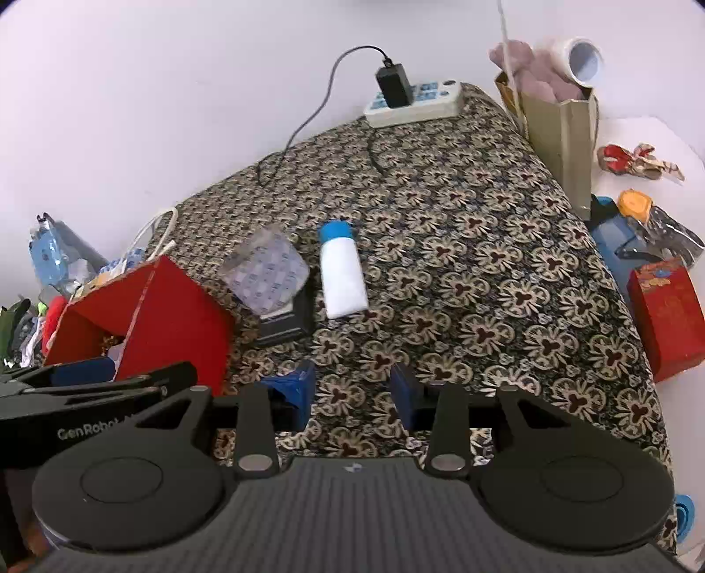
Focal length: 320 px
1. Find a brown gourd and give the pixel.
I don't see the brown gourd anywhere in the frame.
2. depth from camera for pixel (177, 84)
Its depth is about 487 mm.
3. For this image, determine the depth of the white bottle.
The depth is 327 mm.
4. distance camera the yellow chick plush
The camera can't see the yellow chick plush from here.
